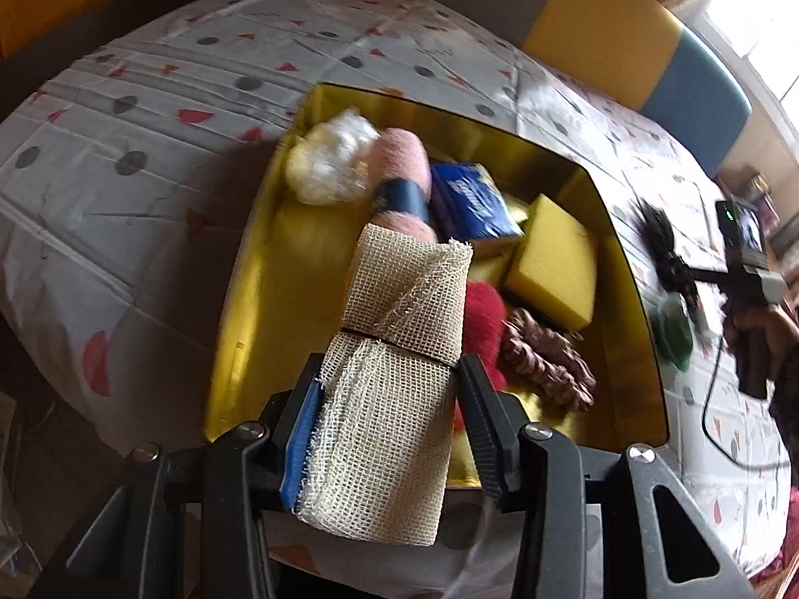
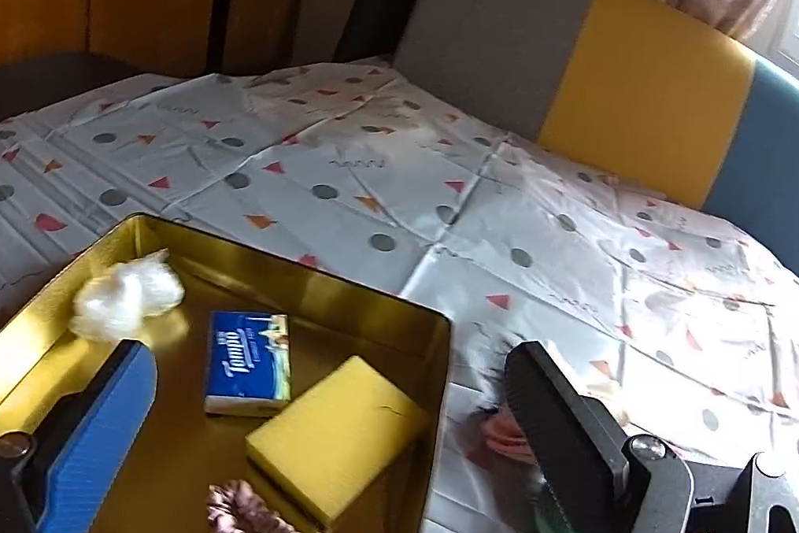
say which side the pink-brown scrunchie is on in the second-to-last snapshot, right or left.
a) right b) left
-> a
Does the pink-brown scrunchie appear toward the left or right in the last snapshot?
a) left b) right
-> a
